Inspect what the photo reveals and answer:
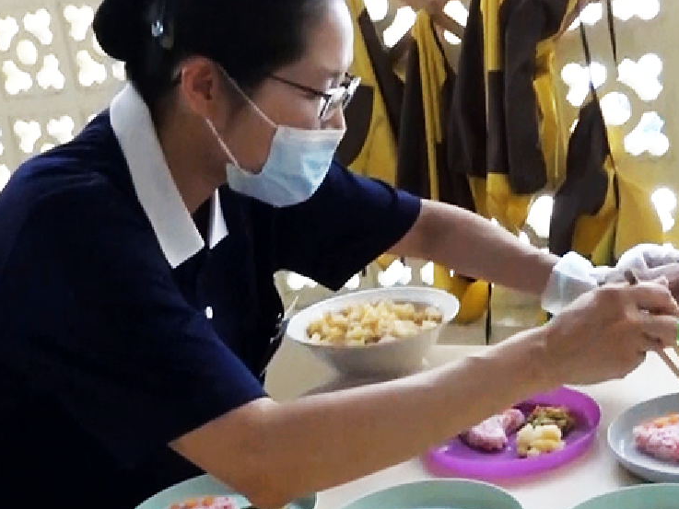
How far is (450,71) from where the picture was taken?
2371mm

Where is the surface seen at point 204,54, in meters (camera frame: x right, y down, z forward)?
(-0.15, -0.22, 1.28)

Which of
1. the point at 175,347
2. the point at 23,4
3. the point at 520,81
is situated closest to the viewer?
the point at 175,347

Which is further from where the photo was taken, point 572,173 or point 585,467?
point 572,173

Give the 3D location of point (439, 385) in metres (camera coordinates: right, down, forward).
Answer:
(0.10, 0.14, 1.20)

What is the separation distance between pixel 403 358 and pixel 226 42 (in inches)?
21.8

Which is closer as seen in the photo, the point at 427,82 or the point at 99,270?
the point at 99,270

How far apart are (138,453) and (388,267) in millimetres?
1471

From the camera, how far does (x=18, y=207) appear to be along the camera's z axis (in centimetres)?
123

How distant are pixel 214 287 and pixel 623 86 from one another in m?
1.12

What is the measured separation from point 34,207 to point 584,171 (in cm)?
130

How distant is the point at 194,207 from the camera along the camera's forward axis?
1.44 m

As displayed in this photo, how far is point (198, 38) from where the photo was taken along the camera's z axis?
1267 millimetres

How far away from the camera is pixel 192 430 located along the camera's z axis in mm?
1143

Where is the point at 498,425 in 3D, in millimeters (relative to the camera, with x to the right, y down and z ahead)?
(197, 212, 1415)

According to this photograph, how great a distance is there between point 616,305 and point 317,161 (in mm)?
407

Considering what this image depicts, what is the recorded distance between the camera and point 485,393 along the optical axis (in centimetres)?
120

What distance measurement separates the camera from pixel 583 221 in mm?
2247

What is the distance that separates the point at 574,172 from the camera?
7.39 feet

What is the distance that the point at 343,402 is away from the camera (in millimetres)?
1184

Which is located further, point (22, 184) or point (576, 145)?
point (576, 145)

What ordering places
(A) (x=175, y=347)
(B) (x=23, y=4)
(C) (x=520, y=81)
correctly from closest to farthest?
(A) (x=175, y=347)
(C) (x=520, y=81)
(B) (x=23, y=4)

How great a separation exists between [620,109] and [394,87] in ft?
1.54
